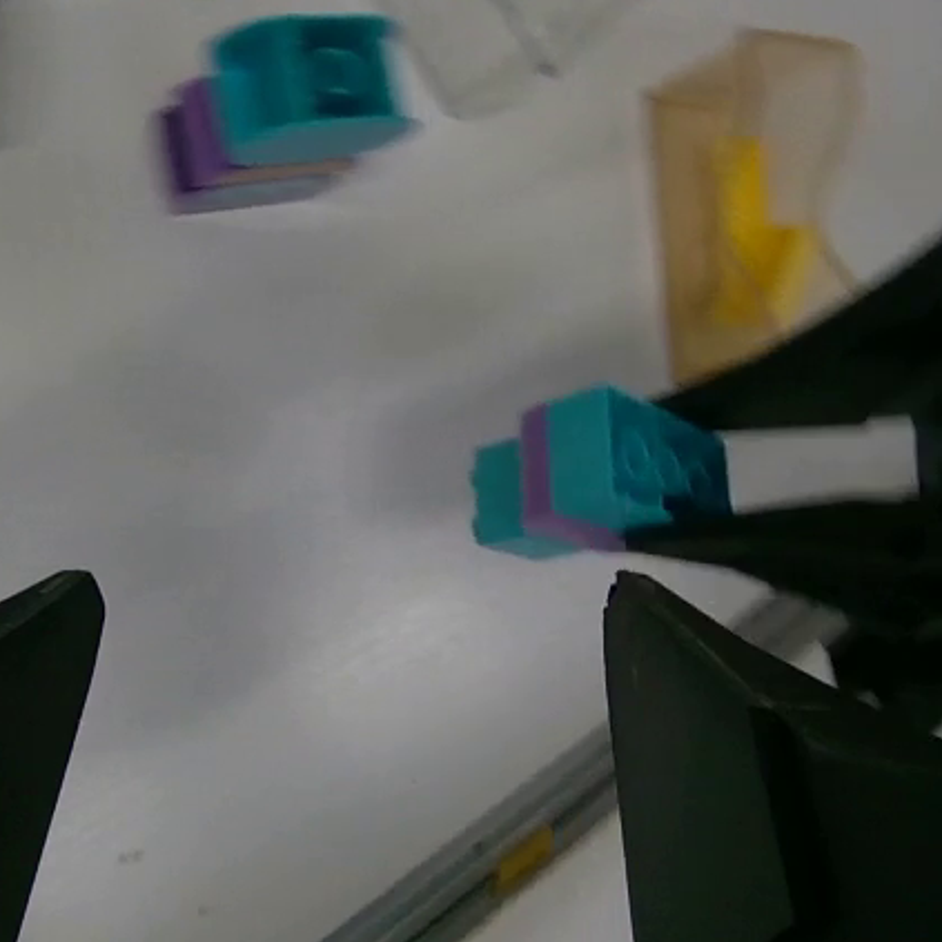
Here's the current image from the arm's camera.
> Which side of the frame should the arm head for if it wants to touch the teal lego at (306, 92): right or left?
left
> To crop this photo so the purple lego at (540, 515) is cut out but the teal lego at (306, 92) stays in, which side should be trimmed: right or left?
right
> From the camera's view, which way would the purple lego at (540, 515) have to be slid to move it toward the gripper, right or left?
left
